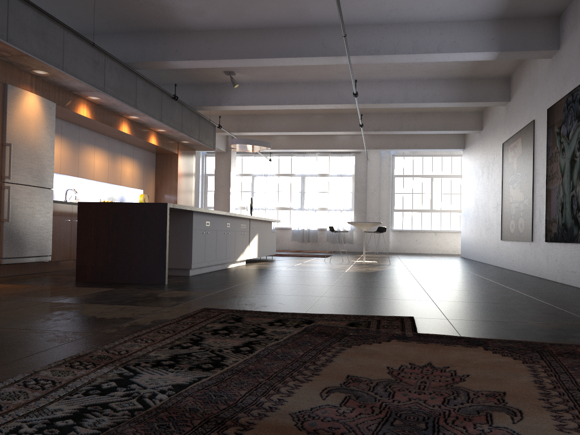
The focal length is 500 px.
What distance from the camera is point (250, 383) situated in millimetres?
1980

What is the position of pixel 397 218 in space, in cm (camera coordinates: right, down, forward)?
(334, -37, 1935)

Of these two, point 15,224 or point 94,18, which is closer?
point 15,224

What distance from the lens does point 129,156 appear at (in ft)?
34.6

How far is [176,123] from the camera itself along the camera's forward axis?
33.9 ft

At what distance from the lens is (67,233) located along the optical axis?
763 cm

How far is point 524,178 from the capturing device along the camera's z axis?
9191 millimetres

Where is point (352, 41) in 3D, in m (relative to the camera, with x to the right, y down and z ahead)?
(0.65, -2.96, 7.96)

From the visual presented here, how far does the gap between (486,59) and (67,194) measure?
7.46 m

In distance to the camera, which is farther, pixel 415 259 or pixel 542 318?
pixel 415 259

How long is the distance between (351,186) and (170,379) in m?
17.6

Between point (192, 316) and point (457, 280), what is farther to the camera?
point (457, 280)

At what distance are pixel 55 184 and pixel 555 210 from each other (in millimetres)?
8098

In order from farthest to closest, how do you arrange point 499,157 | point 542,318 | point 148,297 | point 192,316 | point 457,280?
point 499,157, point 457,280, point 148,297, point 542,318, point 192,316

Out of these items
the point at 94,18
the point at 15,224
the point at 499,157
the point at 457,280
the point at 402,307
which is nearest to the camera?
the point at 402,307

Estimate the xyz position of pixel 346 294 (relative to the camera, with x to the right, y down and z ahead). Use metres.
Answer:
(0.37, 0.70, 5.30)

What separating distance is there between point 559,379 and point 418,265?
8698 millimetres

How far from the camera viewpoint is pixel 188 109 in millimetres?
10995

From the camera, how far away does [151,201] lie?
1158 centimetres

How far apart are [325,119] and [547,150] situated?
23.0ft

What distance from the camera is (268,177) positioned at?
19.8m

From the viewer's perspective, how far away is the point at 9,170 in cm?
630

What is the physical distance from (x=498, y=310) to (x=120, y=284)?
4.08 meters
